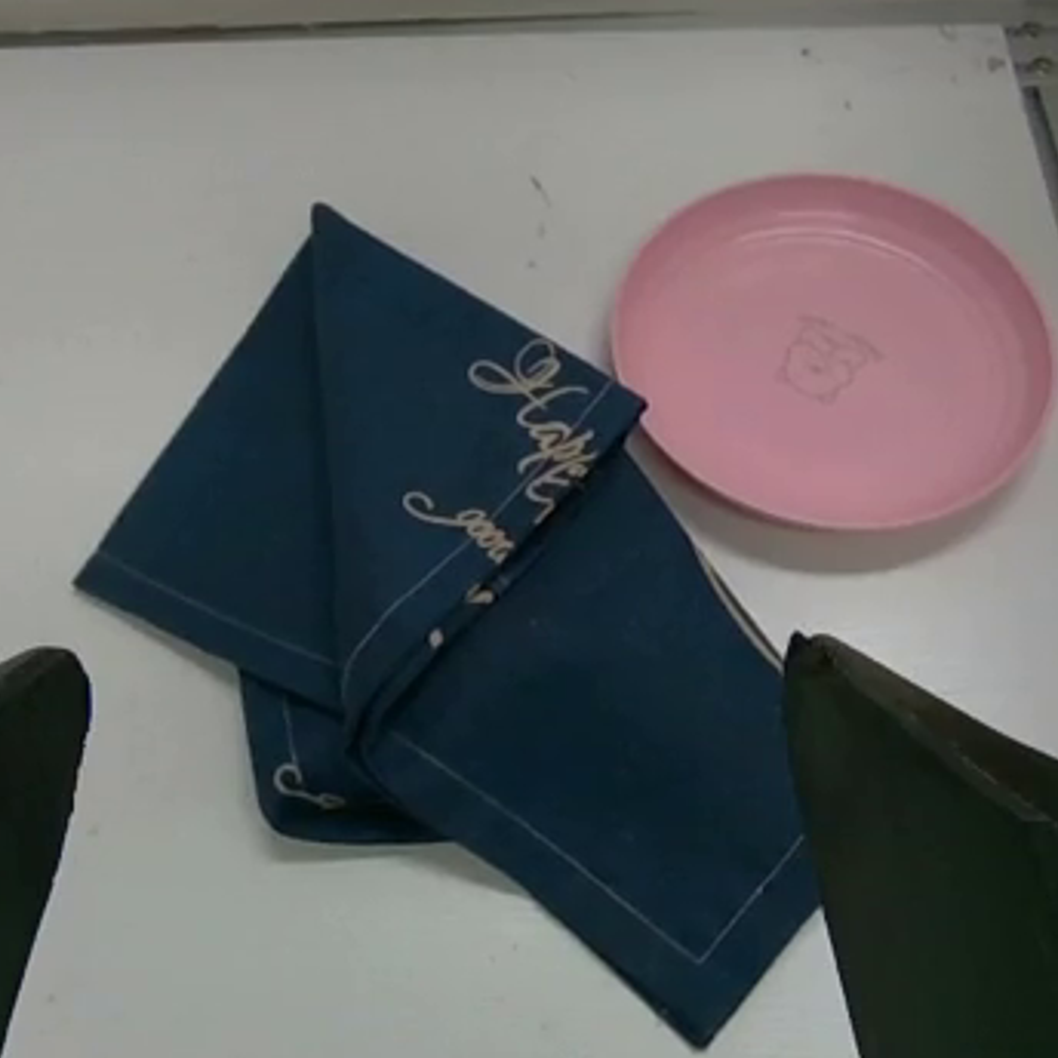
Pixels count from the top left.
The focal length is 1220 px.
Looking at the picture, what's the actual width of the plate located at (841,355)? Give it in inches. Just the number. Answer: 7.9
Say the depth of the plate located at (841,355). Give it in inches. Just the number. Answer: 22.4
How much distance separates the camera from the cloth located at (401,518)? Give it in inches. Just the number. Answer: 18.7
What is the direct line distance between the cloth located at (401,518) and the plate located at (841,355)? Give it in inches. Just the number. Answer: 9.2
